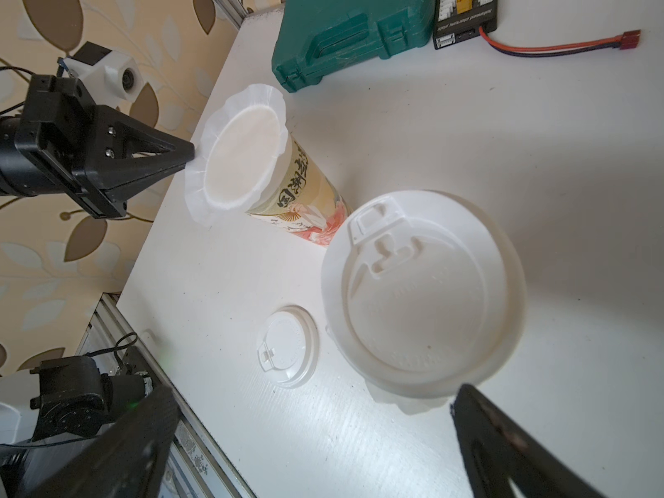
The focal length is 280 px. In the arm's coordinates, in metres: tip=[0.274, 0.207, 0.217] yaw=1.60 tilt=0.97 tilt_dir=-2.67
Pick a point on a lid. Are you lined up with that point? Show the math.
Lid: pixel (423, 275)
Going straight down, the gripper lands at: (429, 378)
Gap right in the picture ≈ 0.035 m, after correcting for the viewing angle (in raw pixels, the point is left of the landing spot)
Gap up in the picture ≈ 0.045 m
Picture right, in the arm's axes = (cos(yaw), sin(yaw)) = (cos(1.60), sin(1.60)) = (-0.029, 1.000)
Picture up, in the arm's axes = (-sin(yaw), cos(yaw)) = (-1.000, -0.029)
Move = gap right × picture right + gap up × picture up = 0.035 × (-0.029, 1.000) + 0.045 × (-1.000, -0.029) = (-0.046, 0.034) m
Goal = tip + move = (0.274, 0.207) + (-0.046, 0.034) = (0.228, 0.241) m
Length of the move = √((-0.046)² + 0.034²) = 0.057 m
Lined up (within 0.02 m)? 0.057 ≥ 0.02, so no
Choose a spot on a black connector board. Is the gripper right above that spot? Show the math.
Black connector board: pixel (453, 25)
Going straight down, the gripper lands at: (429, 378)
Gap right in the picture ≈ 0.084 m
Gap up in the picture ≈ 0.366 m
Picture right, in the arm's axes = (cos(yaw), sin(yaw)) = (cos(1.60), sin(1.60)) = (-0.029, 1.000)
Picture up, in the arm's axes = (-sin(yaw), cos(yaw)) = (-1.000, -0.029)
Move = gap right × picture right + gap up × picture up = 0.084 × (-0.029, 1.000) + 0.366 × (-1.000, -0.029) = (-0.368, 0.073) m
Goal = tip + move = (0.274, 0.207) + (-0.368, 0.073) = (-0.094, 0.280) m
Length of the move = √((-0.368)² + 0.073²) = 0.375 m
Lined up (within 0.02 m)? 0.375 ≥ 0.02, so no
